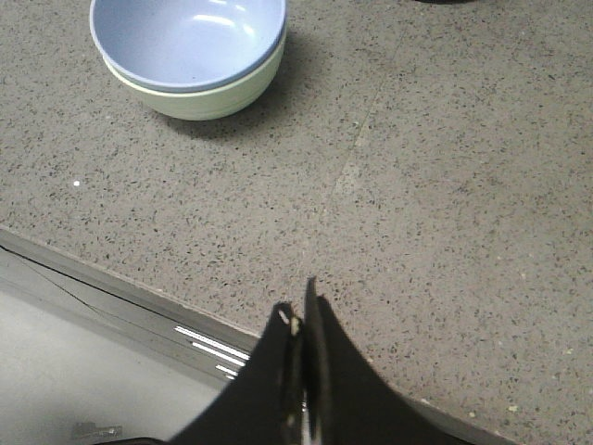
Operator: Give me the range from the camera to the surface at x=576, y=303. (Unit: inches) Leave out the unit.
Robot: 10.8
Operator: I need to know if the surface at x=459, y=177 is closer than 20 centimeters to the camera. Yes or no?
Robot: no
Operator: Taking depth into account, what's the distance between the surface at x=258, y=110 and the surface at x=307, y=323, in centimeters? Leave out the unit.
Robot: 28.2
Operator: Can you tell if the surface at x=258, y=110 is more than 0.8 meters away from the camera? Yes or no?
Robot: no
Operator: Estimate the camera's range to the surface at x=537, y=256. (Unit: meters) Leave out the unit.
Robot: 0.290
